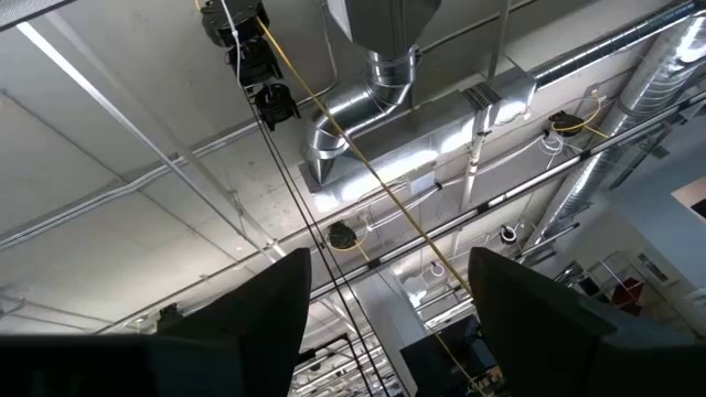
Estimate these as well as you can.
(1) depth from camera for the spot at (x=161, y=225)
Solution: About 257 centimeters
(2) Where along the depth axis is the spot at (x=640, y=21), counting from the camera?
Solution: About 260 centimeters
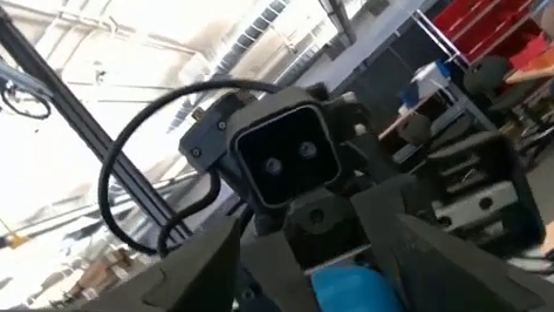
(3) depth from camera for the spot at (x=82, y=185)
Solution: About 402 centimeters
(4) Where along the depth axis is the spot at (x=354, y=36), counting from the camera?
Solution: About 426 centimeters
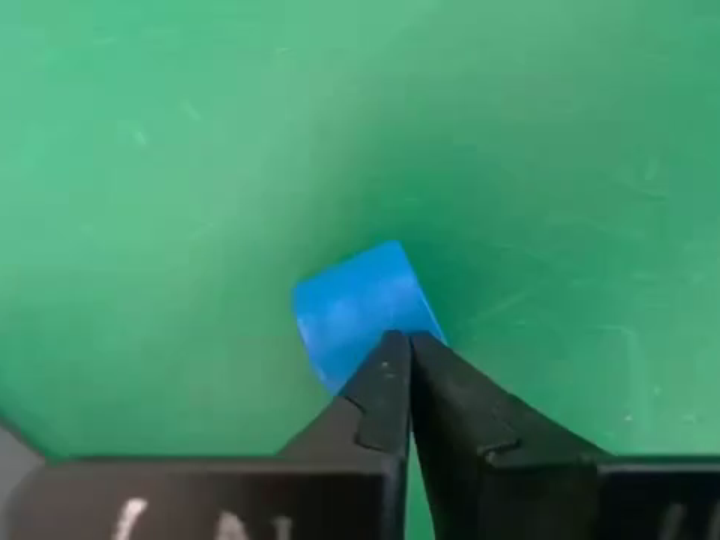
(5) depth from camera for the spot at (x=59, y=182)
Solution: About 13 centimeters
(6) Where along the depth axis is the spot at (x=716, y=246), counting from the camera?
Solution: About 12 centimeters
